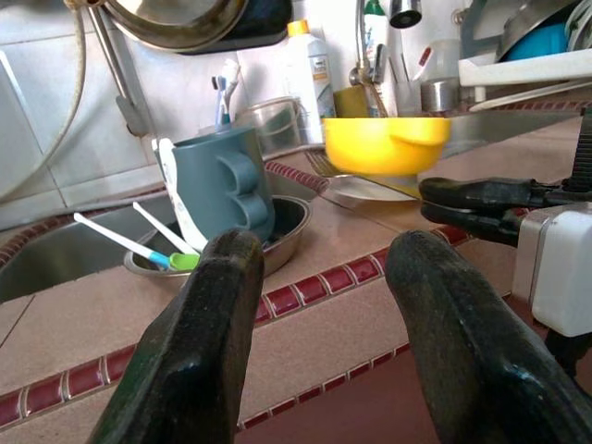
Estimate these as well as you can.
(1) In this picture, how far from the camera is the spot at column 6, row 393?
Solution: 20 centimetres
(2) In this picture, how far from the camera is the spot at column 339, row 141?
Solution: 29 centimetres
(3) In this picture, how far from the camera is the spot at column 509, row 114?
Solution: 73 centimetres
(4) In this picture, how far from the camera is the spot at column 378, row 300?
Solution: 26 centimetres
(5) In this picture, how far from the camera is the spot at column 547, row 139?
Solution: 44 centimetres
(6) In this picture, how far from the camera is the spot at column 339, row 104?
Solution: 80 centimetres
